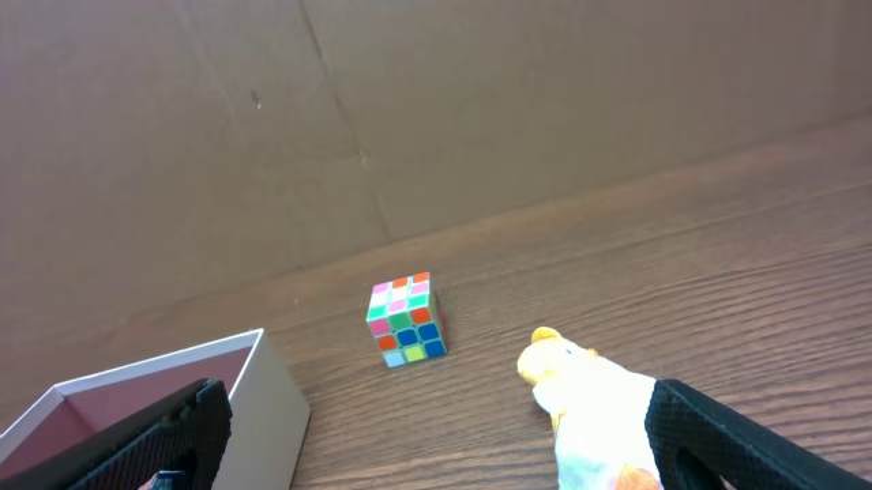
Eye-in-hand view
The colourful cube @ (405, 320) vs. the white-and-yellow duck toy @ (593, 409) — which is nearer the gripper? The white-and-yellow duck toy
